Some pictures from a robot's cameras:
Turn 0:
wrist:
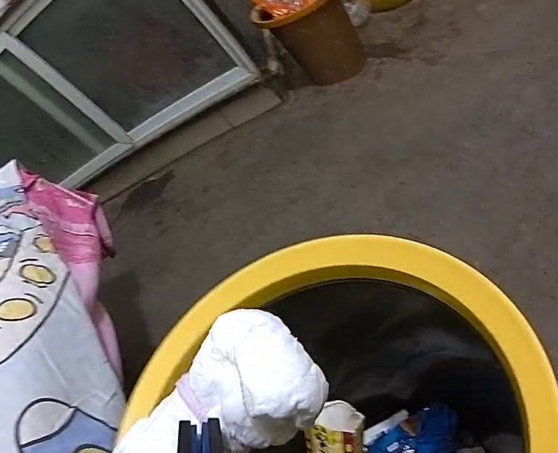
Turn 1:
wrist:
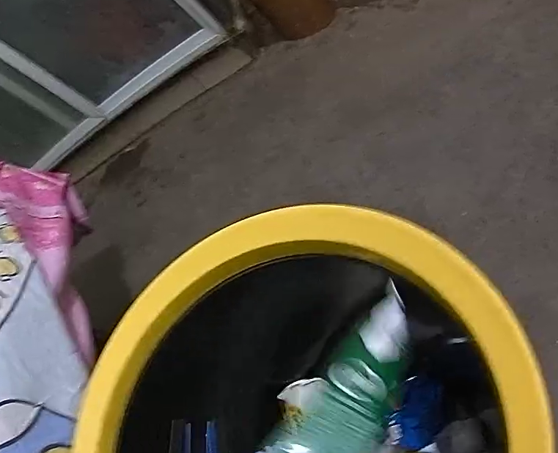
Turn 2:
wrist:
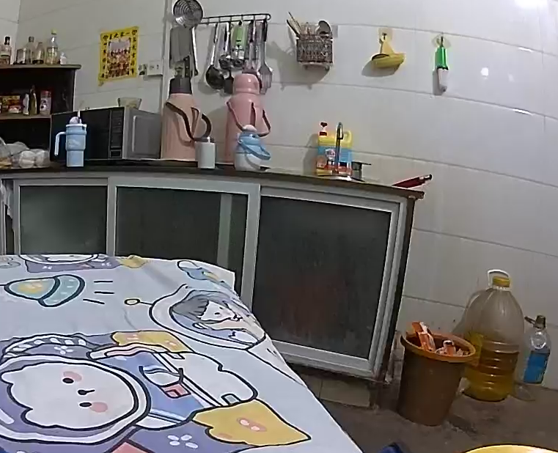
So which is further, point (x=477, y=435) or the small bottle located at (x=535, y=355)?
small bottle located at (x=535, y=355)
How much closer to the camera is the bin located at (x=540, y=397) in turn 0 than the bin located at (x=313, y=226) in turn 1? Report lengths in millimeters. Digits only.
66
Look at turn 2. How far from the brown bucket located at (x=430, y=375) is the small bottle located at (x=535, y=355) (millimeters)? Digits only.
671
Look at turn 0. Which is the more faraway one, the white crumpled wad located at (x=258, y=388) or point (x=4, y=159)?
point (x=4, y=159)
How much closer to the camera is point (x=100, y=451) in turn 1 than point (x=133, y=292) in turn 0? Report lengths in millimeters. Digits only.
963
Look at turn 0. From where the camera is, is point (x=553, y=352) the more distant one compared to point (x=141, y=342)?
no
